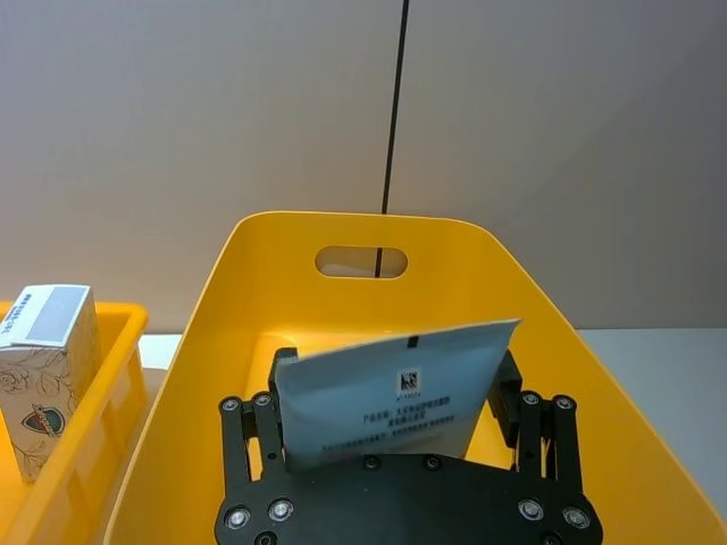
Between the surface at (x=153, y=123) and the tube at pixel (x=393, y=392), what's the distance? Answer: 28.1 cm
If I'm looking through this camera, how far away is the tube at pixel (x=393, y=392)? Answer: 13.4 cm
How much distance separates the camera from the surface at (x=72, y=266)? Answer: 35.9 cm
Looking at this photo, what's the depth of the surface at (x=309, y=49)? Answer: 30.7 cm
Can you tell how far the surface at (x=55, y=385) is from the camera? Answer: 23.0 cm
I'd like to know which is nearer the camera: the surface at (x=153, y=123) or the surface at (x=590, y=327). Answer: The surface at (x=153, y=123)
